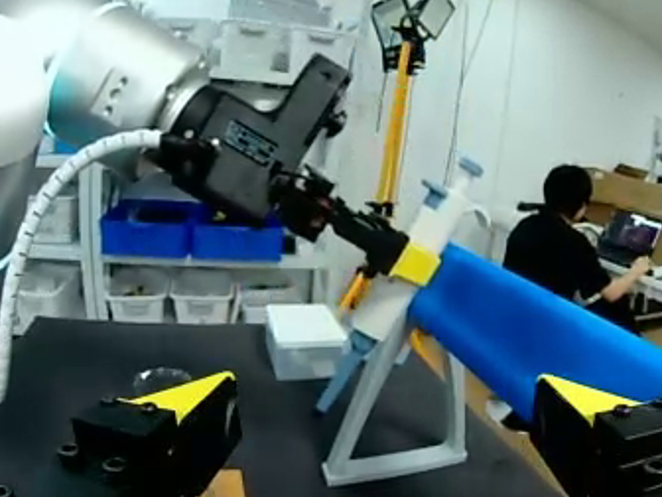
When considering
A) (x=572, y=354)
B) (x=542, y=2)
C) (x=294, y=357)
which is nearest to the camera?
(x=572, y=354)

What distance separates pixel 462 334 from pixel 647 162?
4.161m

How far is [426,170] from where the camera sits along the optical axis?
255.8 centimetres

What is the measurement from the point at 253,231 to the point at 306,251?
0.380m

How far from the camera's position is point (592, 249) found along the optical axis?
1.349 m

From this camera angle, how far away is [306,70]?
228mm

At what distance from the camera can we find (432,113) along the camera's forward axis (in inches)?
97.26

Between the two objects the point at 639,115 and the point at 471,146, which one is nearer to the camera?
the point at 471,146

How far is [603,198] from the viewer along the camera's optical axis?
2.624 metres

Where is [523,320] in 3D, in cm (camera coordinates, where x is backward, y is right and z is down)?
(-22.2, 11.1, 4.3)

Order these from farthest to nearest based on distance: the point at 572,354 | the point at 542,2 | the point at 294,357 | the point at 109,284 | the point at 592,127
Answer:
the point at 592,127 > the point at 542,2 > the point at 109,284 > the point at 294,357 > the point at 572,354

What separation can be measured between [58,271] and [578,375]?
2.322 meters

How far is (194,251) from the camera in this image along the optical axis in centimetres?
176.7

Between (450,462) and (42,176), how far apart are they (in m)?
2.379

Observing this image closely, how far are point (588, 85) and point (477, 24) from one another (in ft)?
3.826

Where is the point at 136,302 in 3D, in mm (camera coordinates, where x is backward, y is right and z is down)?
(-1810, -924, 257)

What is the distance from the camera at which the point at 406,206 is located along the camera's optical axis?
2586 millimetres

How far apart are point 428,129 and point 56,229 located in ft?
7.234

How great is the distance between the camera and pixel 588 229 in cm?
196.1

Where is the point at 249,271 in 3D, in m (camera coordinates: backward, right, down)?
(-2.230, -0.445, 0.123)

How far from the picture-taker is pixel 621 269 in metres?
1.487

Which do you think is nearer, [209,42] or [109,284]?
[209,42]

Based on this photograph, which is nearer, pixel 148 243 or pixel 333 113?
pixel 333 113
